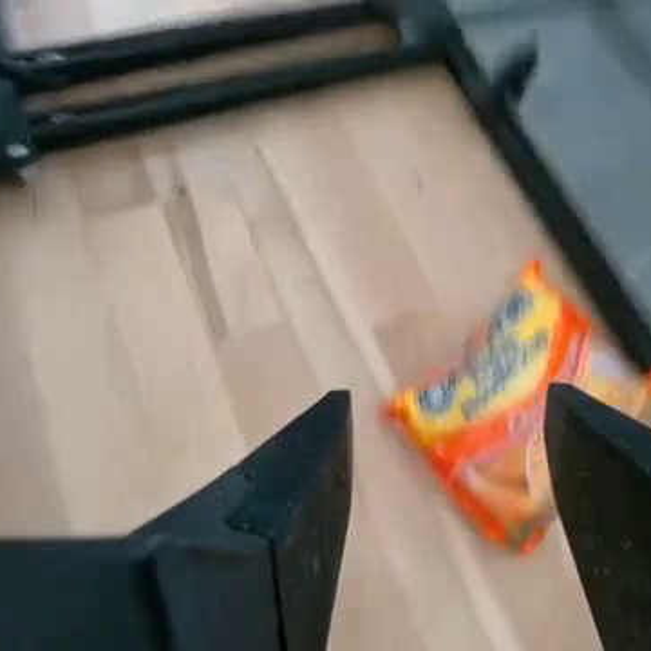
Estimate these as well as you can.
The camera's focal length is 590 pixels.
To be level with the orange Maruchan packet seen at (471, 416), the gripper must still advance 18.1 cm.
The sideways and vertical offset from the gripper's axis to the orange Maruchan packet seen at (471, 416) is 3.4 cm to the right and 9.9 cm down.
